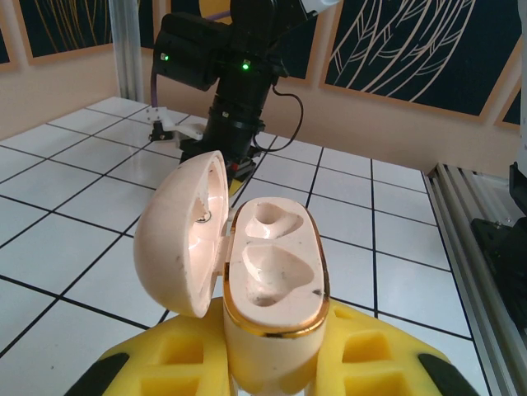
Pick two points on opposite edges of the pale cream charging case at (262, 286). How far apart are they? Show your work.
True size ≈ 4.5 cm
Edges: (161, 185), (320, 344)
Size in pixels = √((320 - 161)² + (344 - 185)²) = 225 px
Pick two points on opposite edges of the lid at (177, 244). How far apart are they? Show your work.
True size ≈ 3.5 cm
Edges: (167, 307), (192, 158)
Size in pixels = √((192 - 167)² + (307 - 158)²) = 151 px
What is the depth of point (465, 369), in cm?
30.3
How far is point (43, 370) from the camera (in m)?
0.251
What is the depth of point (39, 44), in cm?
54.5
